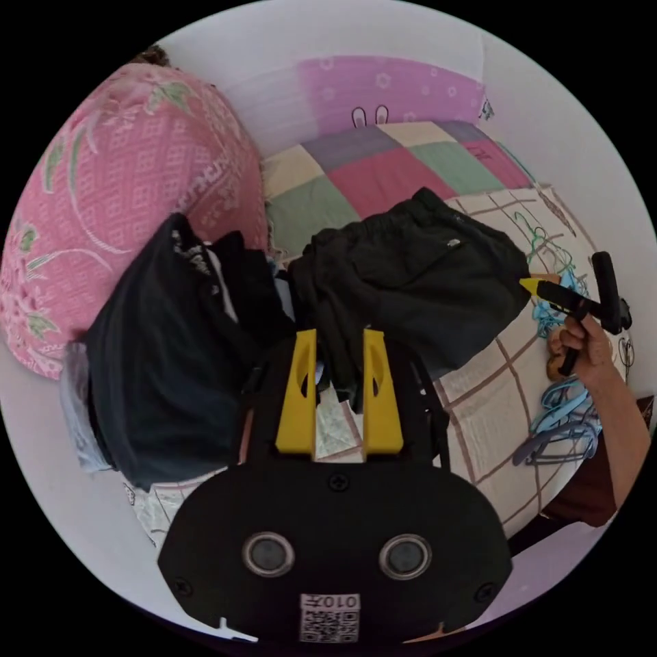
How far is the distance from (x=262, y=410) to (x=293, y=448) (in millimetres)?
22

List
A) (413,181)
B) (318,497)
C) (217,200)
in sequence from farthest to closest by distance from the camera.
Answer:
(413,181)
(217,200)
(318,497)

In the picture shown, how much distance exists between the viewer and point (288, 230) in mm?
543

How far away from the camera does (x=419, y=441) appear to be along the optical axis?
2.40 inches

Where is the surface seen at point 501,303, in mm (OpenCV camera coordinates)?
(276, -51, 235)

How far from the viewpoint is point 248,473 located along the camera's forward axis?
4.8 cm

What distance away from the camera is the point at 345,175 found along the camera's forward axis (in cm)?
54.4

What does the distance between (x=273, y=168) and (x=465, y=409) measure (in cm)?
103.6

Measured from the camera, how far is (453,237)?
0.846 feet

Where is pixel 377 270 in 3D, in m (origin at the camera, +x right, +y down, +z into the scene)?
(0.075, -0.104, 0.294)

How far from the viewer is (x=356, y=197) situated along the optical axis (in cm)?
51.9

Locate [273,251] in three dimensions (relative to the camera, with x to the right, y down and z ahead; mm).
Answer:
(-176, -255, 539)

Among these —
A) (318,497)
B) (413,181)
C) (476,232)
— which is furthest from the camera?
(413,181)

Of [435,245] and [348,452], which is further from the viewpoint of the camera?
[348,452]

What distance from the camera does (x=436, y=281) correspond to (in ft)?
0.86

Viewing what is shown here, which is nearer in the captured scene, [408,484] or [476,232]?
[408,484]

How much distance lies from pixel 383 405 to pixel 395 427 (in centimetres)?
1.1

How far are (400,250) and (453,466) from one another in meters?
0.46

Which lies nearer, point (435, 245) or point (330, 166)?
point (435, 245)

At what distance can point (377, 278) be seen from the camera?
29.1 cm

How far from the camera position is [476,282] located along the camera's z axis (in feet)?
0.80

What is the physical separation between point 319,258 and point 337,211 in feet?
1.05

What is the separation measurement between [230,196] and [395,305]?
16.67 inches
